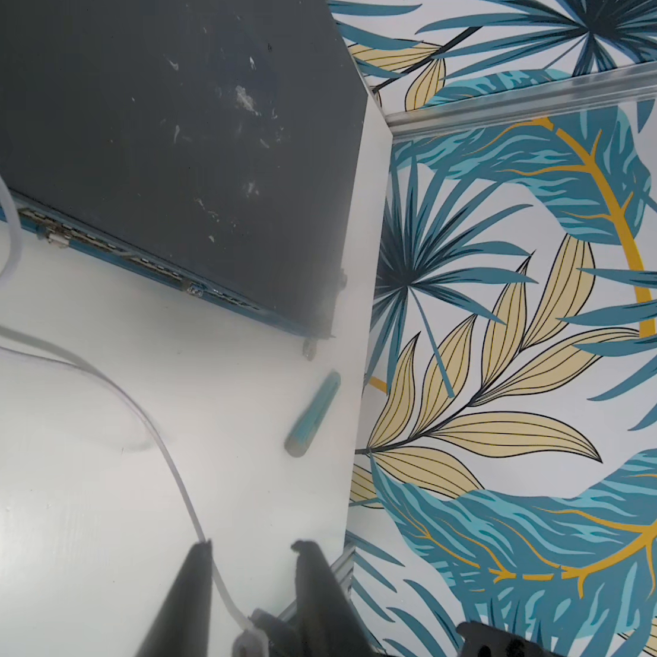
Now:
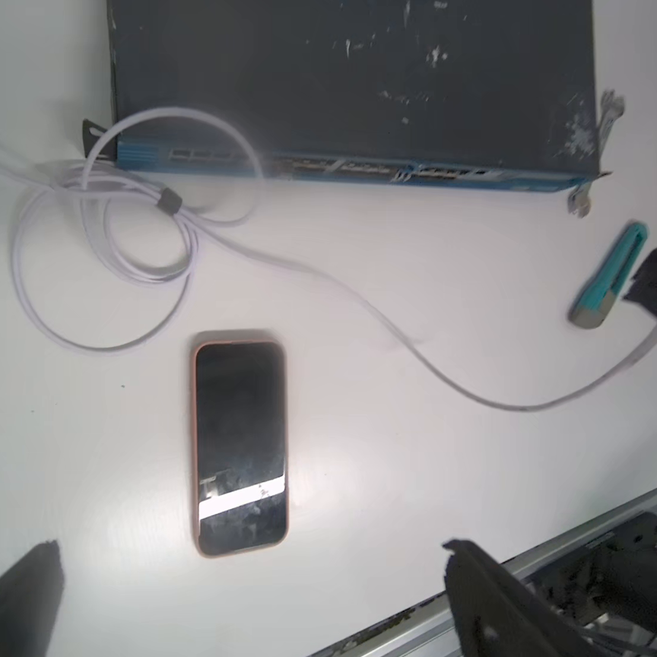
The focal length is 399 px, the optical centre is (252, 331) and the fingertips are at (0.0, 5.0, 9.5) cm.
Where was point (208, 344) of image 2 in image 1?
out of view
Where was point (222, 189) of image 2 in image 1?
out of view
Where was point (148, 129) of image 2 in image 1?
out of view
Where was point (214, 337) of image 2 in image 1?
out of view
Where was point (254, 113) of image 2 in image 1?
[14, 145]
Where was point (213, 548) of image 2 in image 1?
out of view
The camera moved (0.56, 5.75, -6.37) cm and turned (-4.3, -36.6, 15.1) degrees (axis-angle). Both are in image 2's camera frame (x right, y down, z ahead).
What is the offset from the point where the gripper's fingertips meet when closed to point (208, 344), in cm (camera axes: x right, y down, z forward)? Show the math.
Same point in image 1: out of view, so can't triangulate
Depth ≈ 29.1 cm
Right of the camera = (x - centre x) * depth / focal length = (208 - 252) * 29.1 / 399 = -3.2 cm
Down from the camera = (y - centre y) * depth / focal length = (344 - 331) * 29.1 / 399 = 0.9 cm
From the fingertips = (right, down, depth) - fingertips = (-3.2, 0.9, 29.1) - (0.0, 5.0, 9.5) = (-3.2, -4.1, 19.6) cm
Between the fingers? no
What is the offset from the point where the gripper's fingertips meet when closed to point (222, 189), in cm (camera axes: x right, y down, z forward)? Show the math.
Same point in image 1: out of view, so can't triangulate
Depth ≈ 30.5 cm
Right of the camera ≈ -2.2 cm
Down from the camera ≈ -10.2 cm
From the fingertips = (right, down, depth) - fingertips = (-2.2, -10.2, 30.5) - (0.0, 5.0, 9.5) = (-2.2, -15.2, 21.0) cm
Between the fingers? no
